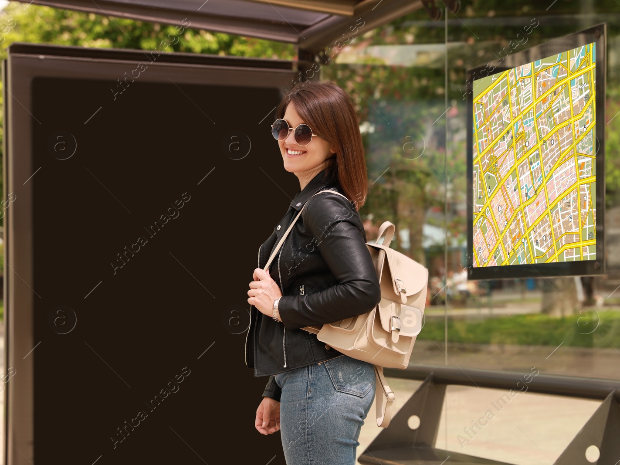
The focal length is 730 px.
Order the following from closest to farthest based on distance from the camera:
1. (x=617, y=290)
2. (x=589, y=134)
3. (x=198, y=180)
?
1. (x=589, y=134)
2. (x=198, y=180)
3. (x=617, y=290)

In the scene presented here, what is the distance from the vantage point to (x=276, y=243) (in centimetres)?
206

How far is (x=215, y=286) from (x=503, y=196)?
157cm

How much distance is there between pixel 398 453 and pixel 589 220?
4.86 ft

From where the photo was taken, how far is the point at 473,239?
13.1 feet

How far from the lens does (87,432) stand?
361 centimetres

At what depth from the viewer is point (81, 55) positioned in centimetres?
366

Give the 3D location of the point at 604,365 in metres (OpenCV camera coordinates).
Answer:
(4.48, 2.03, 11.02)

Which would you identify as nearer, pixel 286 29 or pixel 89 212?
pixel 89 212

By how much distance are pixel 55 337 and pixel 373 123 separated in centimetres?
556

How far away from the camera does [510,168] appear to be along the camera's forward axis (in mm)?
3712

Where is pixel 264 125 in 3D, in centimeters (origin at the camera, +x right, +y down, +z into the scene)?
(-24, -57, 391)

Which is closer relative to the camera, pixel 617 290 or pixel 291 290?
pixel 291 290

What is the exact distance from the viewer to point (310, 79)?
4.10 metres

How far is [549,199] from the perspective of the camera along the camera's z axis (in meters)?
3.45

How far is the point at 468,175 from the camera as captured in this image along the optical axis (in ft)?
13.3

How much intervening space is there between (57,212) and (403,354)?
228 cm

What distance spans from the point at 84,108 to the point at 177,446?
177cm

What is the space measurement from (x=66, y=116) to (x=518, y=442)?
12.0 ft

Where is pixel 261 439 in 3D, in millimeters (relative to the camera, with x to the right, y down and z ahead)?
(-260, 1101, 3892)

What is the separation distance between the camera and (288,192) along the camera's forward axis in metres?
3.95

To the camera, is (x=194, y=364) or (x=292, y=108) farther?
(x=194, y=364)

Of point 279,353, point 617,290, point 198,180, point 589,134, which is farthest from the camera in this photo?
point 617,290
